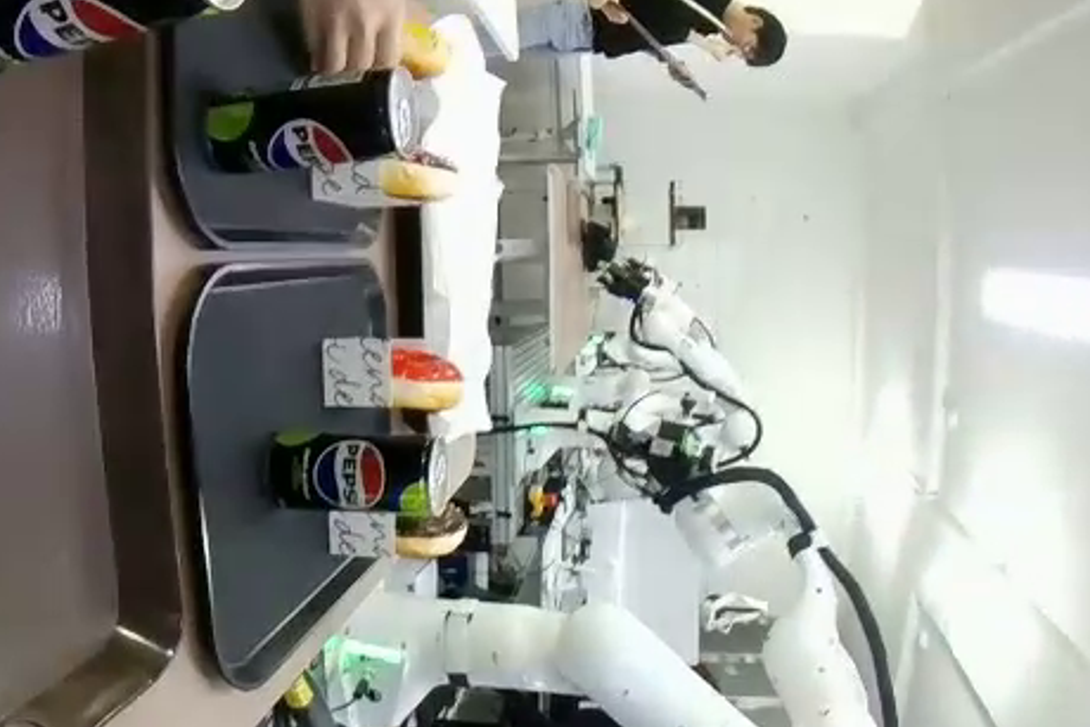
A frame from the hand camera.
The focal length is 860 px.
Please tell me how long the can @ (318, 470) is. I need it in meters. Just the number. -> 0.116
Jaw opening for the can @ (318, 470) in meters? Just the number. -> 0.045
